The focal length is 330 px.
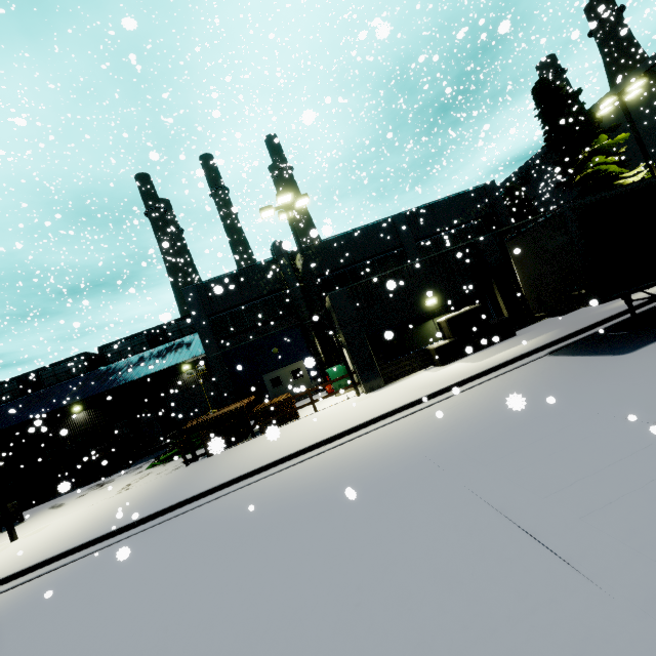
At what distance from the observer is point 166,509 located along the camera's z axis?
988 centimetres

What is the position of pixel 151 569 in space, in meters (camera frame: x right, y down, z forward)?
(-3.74, 5.10, 6.93)

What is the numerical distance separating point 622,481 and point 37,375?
40.9 metres

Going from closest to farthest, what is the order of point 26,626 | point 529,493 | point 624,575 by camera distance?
point 624,575
point 529,493
point 26,626

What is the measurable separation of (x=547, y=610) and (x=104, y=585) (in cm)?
843

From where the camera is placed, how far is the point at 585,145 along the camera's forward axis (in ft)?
68.3

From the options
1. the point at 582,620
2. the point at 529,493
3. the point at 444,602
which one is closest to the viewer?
the point at 582,620

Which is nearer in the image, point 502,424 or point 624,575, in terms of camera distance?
point 624,575

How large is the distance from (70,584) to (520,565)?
980cm

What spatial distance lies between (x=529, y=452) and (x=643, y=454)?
1506 mm

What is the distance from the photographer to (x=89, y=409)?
92.5ft

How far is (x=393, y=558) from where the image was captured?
4.49 meters

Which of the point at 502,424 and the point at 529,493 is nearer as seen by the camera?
the point at 529,493

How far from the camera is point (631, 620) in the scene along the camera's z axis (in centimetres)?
272

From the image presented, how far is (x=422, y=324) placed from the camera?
16078mm

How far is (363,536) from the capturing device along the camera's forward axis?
5219mm

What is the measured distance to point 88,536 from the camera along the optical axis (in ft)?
32.9

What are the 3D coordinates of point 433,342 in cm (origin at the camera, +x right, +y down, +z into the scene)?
(513, 73, 1602)

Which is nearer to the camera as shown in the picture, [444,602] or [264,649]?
[444,602]

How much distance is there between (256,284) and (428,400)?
1591 cm

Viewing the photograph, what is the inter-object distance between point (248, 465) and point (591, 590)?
958 cm

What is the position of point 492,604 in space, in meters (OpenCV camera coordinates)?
(1.66, 2.79, 3.31)

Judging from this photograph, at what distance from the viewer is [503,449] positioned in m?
6.18
